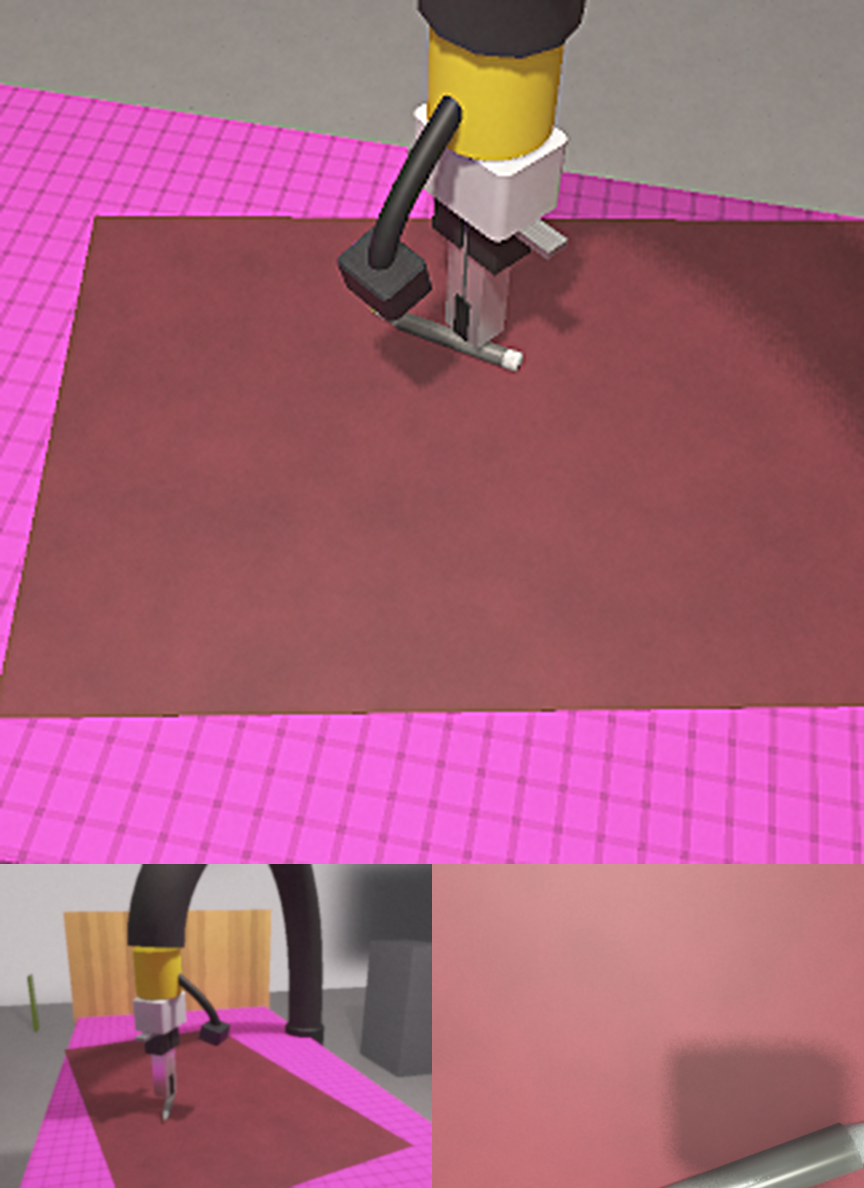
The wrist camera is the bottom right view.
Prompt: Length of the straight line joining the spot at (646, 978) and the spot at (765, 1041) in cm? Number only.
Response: 3.4

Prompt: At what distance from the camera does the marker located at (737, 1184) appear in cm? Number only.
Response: 10.5

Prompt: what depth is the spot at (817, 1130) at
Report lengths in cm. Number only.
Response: 10.9

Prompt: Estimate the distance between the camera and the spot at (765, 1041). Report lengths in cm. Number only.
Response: 10.9

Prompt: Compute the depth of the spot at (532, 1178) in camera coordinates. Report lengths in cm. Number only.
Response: 11.9

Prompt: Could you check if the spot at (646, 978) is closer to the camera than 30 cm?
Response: yep

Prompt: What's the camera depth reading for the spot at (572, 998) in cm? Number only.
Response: 10.8

